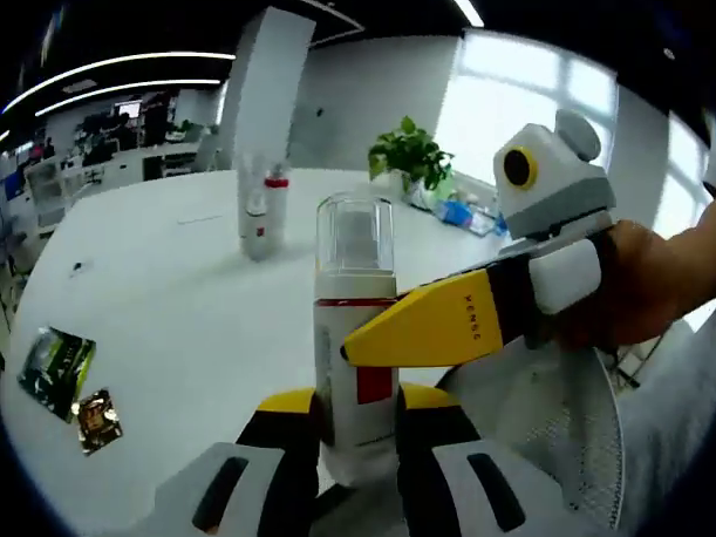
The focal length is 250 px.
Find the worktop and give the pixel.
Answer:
(178, 297)

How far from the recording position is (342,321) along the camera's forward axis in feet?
0.29

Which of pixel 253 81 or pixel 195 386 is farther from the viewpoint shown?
pixel 253 81

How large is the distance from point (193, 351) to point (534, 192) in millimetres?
329

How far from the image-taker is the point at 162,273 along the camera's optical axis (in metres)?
0.31

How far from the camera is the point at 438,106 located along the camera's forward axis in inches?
81.93

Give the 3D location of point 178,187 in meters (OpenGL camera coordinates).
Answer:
(-0.646, 0.297, -0.692)

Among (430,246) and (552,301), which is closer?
(552,301)

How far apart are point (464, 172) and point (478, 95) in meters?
0.86

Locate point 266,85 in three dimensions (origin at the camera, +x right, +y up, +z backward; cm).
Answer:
(-103.2, 208.2, -211.4)

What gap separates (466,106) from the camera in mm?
1909

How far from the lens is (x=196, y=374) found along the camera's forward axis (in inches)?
7.72

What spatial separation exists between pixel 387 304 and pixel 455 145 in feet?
8.42

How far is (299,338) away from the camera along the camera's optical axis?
0.28 metres

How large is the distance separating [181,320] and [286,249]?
0.25m

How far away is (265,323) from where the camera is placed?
286 mm

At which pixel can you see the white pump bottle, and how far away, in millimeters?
[341,402], 86 millimeters

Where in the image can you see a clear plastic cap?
(355, 243)

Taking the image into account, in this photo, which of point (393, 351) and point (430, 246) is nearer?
point (393, 351)

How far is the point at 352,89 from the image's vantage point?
260.7cm
